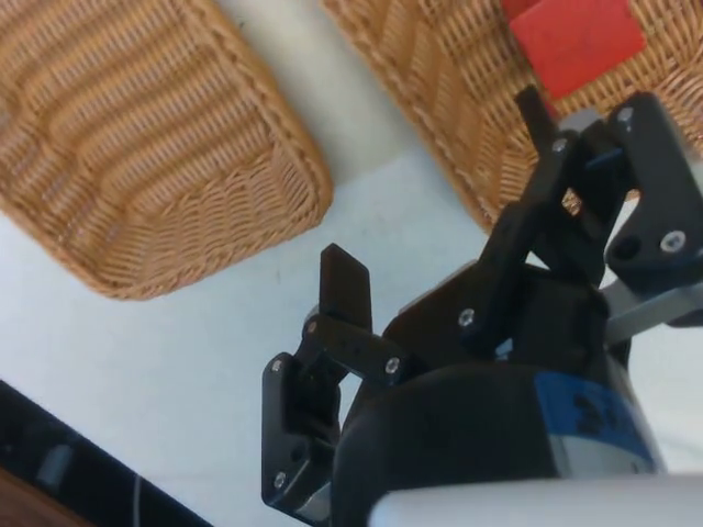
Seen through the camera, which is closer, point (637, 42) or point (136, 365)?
point (637, 42)

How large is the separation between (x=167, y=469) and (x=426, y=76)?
52.6 centimetres

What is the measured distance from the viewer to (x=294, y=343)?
57.6 centimetres

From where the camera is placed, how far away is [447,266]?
1.668 feet

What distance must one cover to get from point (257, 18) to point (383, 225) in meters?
0.167

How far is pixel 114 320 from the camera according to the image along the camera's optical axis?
567mm

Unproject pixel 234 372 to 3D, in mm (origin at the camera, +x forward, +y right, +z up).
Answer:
(606, -108, -88)

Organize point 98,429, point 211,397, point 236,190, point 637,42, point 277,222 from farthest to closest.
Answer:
point 98,429 → point 211,397 → point 236,190 → point 277,222 → point 637,42

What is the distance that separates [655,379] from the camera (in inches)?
22.86

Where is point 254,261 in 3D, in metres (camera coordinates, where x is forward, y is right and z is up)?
(0.517, -0.077, 0.011)

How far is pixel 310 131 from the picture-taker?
43.8cm

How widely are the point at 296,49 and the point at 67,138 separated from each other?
0.538 ft

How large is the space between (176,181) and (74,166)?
6.7 cm

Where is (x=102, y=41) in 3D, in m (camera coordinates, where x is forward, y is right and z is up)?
(0.396, -0.147, 0.138)

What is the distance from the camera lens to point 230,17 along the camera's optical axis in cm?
39.1

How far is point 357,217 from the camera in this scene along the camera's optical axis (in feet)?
1.585

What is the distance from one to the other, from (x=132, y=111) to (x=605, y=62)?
0.280 metres

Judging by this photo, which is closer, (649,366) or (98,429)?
(649,366)

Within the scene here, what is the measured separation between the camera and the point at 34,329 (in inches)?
22.87

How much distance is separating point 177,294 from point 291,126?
231 mm

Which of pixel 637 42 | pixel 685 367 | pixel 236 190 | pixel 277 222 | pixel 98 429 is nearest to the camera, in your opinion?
pixel 637 42

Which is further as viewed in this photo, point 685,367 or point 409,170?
point 685,367

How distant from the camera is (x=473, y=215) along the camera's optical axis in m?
0.398
